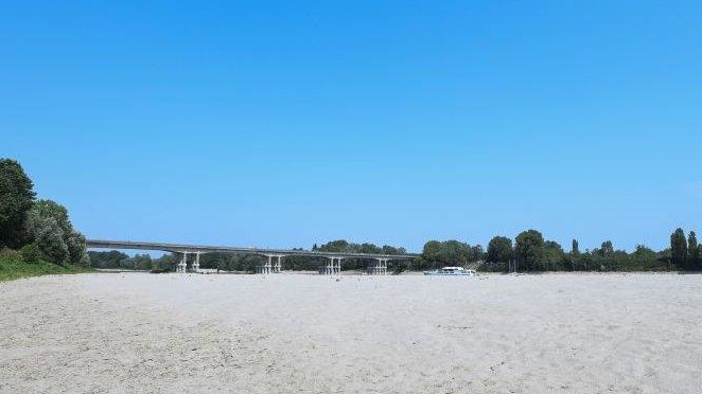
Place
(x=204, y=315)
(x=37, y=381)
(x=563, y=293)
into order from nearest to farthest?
(x=37, y=381), (x=204, y=315), (x=563, y=293)

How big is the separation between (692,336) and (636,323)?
216 cm

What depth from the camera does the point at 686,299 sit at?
18.9 m

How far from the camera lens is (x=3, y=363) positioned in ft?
32.4

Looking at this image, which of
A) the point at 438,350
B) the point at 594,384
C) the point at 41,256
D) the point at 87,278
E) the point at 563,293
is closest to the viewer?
the point at 594,384

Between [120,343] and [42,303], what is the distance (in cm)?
1181

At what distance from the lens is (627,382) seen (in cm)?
715

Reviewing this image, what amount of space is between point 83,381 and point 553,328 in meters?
10.5

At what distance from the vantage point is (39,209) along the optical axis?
7486 centimetres

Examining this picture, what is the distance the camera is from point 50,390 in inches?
319

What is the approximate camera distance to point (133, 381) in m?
8.48

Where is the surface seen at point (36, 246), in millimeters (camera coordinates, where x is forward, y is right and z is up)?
(61967, -39839, -6199)

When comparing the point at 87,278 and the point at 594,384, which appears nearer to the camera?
the point at 594,384

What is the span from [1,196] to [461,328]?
214 feet

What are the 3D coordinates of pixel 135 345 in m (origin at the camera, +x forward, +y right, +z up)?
(11.58, -5.12, -3.55)

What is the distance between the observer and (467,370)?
8459 mm

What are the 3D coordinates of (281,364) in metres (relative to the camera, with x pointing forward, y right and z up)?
(9.43, -1.34, -3.30)

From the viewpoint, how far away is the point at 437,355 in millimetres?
9690

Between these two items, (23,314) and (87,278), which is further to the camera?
(87,278)

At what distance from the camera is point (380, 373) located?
27.9ft

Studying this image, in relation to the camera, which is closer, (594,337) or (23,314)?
(594,337)

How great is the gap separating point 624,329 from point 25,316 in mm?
18800

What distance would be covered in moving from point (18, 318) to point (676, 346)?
1902 cm
